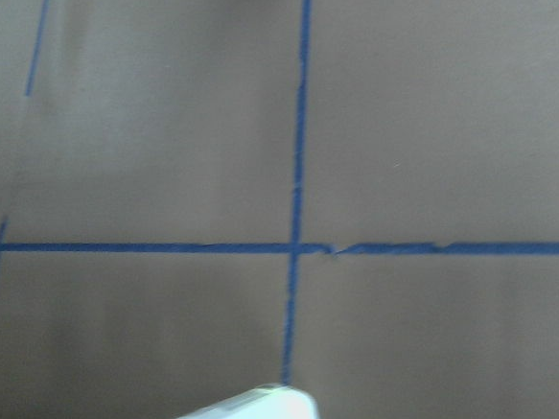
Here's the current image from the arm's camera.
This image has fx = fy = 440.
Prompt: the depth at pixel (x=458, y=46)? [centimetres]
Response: roughly 39.9 centimetres

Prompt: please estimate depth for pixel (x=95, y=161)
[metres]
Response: roughly 0.539 metres

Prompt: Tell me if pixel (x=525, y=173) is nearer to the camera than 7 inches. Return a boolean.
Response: false

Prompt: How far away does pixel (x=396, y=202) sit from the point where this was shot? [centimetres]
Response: roughly 39.2 centimetres

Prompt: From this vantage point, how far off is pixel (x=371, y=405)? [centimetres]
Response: roughly 36.5 centimetres

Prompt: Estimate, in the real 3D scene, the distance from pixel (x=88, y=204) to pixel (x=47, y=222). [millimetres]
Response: roughly 66 millimetres

